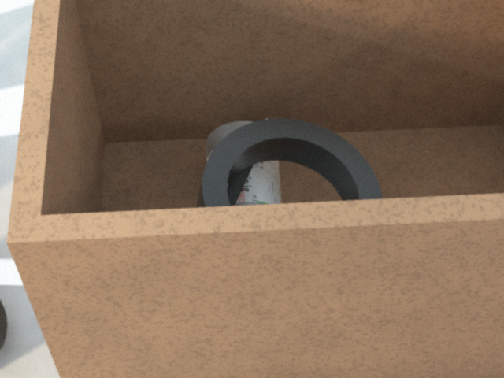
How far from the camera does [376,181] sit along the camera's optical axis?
0.553 metres

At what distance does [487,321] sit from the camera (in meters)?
0.496

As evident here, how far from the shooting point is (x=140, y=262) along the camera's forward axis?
0.431m

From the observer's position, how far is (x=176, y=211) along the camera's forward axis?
42.1 cm

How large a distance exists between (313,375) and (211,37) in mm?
209

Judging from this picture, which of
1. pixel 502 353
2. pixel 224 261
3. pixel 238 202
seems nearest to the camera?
pixel 224 261

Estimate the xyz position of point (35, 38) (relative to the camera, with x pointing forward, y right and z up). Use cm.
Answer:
(48.3, -10.9, 7.6)

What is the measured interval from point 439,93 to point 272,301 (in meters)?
0.234

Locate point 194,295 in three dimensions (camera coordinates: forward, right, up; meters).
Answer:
(0.458, -0.027, -0.051)

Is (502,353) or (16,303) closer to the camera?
(502,353)

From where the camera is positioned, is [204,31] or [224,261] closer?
[224,261]

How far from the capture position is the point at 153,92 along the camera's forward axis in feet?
2.027

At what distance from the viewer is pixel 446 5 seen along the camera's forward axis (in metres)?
0.569

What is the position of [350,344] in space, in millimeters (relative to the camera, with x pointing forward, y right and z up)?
(509, 52, -82)

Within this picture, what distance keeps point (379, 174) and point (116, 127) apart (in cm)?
17.8

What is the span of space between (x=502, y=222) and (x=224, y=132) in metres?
0.230

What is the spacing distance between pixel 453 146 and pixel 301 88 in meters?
0.116

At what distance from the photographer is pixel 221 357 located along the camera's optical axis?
1.687 feet

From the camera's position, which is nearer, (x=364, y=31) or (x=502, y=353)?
(x=502, y=353)

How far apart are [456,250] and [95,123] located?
0.891 feet

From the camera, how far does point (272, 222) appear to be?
0.418 metres

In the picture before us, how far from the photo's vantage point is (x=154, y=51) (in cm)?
58.7

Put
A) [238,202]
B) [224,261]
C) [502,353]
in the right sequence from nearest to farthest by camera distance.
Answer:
[224,261] → [502,353] → [238,202]
